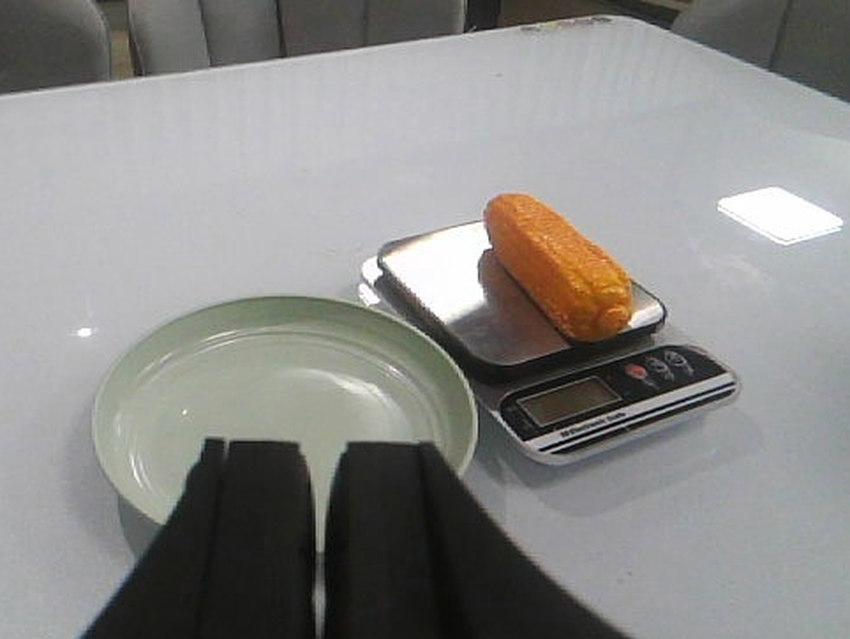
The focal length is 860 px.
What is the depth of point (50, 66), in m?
1.057
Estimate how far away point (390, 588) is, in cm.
8.8
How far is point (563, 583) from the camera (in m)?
0.398
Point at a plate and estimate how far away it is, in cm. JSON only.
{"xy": [323, 375], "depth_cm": 50.4}
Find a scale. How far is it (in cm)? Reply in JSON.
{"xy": [570, 399], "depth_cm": 46.7}
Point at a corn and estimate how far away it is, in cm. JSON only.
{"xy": [565, 272], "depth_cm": 47.9}
